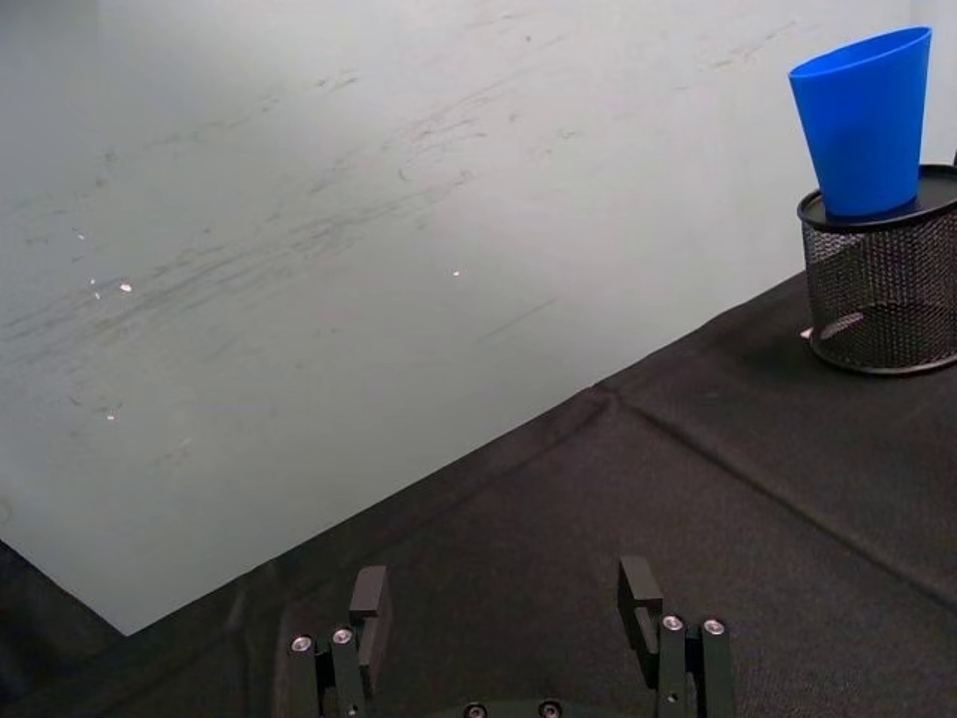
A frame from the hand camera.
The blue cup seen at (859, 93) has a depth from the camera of 288 millimetres.
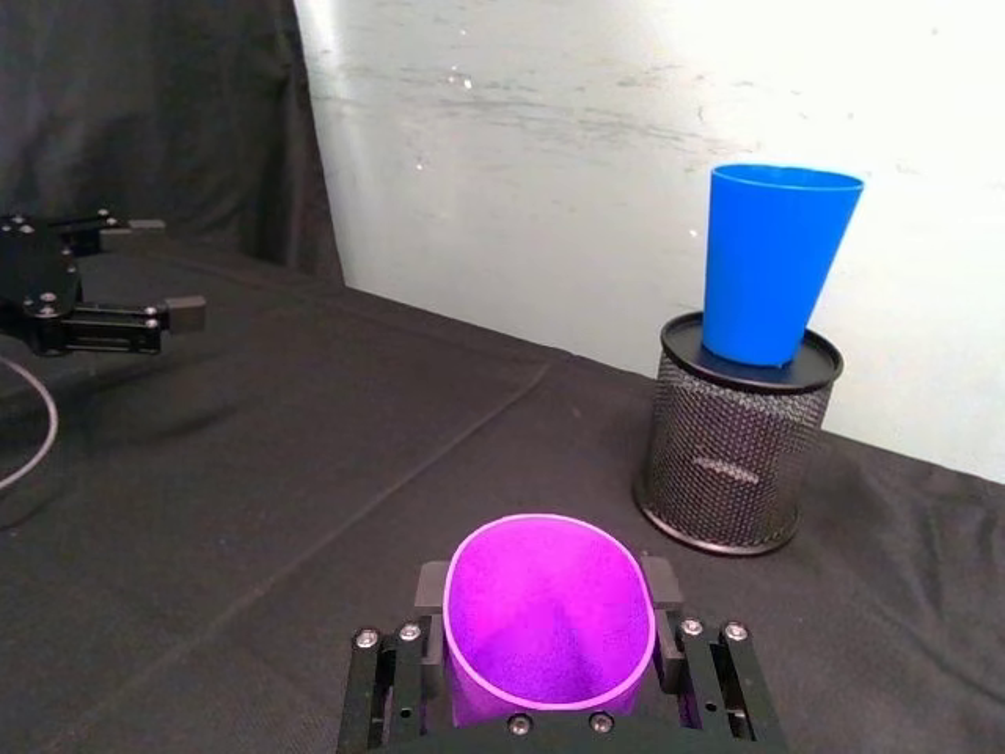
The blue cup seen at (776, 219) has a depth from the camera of 249 millimetres.
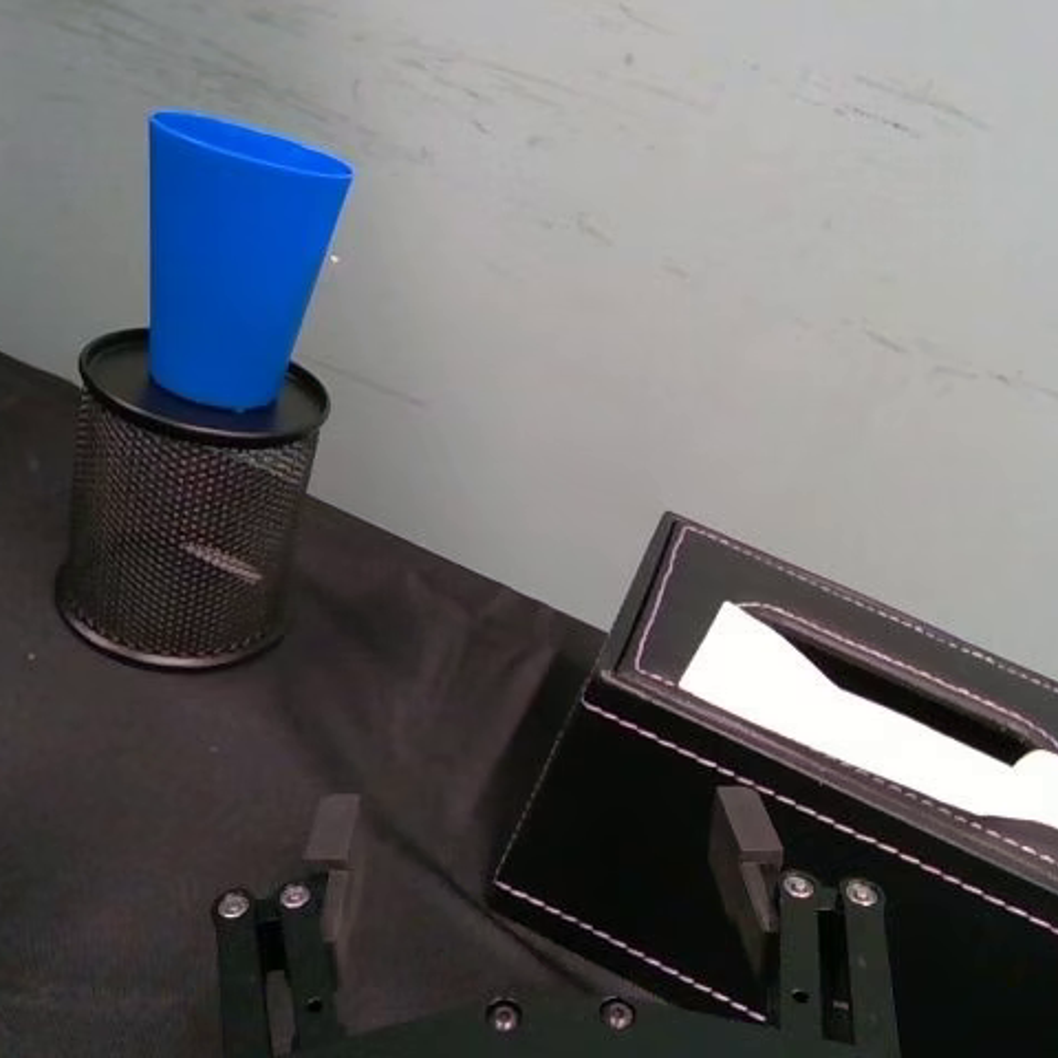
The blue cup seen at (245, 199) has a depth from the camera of 247 millimetres.
